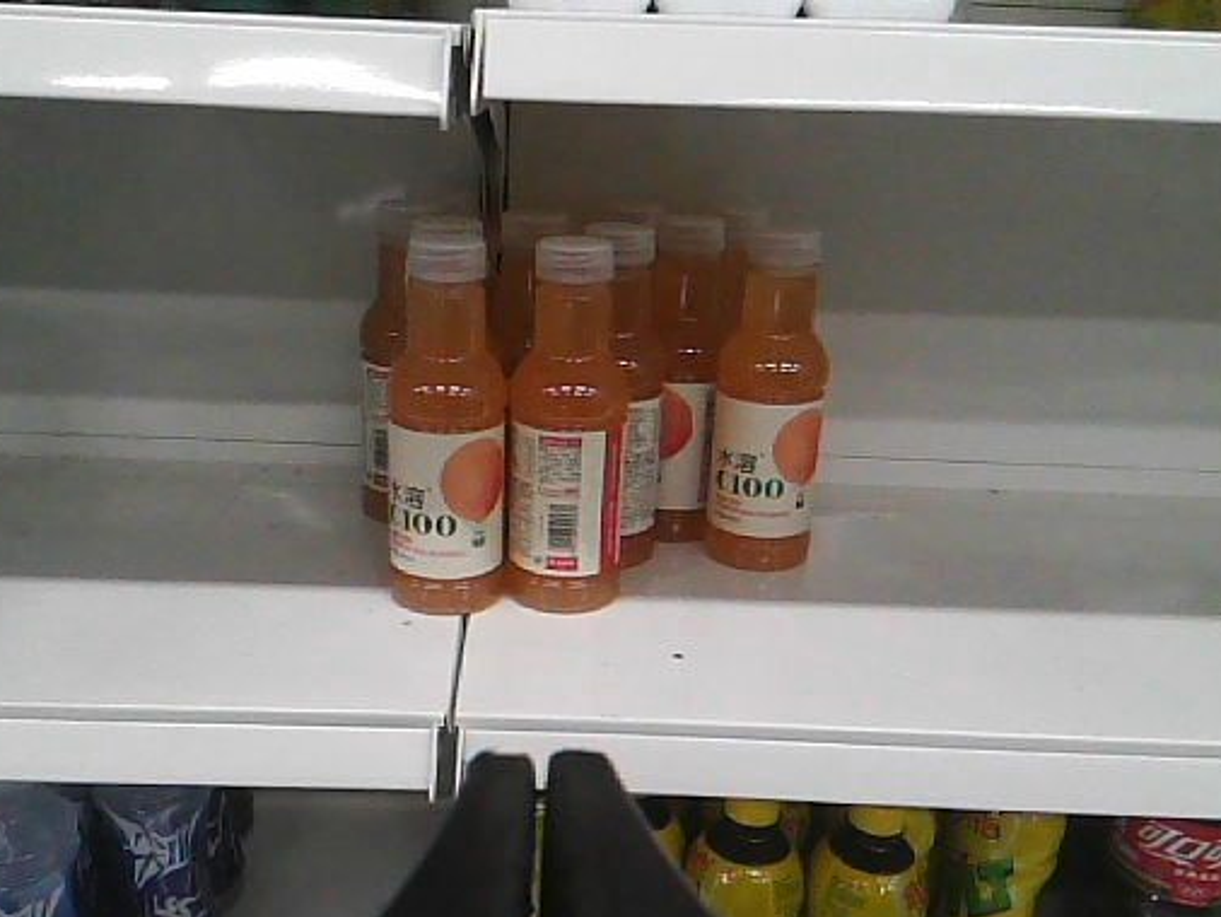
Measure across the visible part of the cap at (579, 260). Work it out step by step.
Actual size ≈ 3.9 cm
Endpoints: (536, 260), (614, 260)
Size in the image = 614 - 536 = 78 px
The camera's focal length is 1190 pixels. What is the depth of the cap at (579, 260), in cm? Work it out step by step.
Depth = focal length × actual size / size in the image = 1190 × 3.9 / 78 = 59.5 cm
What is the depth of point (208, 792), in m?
0.771
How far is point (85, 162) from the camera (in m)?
0.782
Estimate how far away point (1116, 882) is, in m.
0.764
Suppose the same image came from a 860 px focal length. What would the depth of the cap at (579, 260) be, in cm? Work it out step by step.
Depth = focal length × actual size / size in the image = 860 × 3.9 / 78 = 43.0 cm
